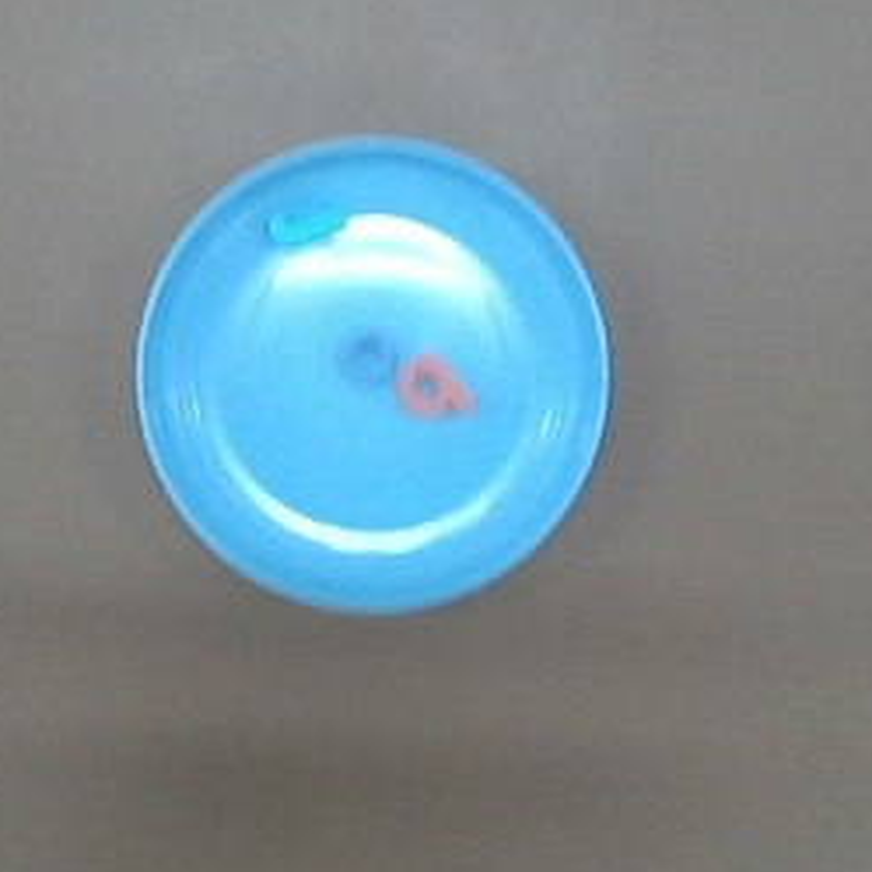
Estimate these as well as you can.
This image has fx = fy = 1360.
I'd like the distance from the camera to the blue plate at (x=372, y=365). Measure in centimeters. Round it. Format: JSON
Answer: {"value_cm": 59}
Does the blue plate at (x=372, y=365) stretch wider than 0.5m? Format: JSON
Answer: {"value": false}
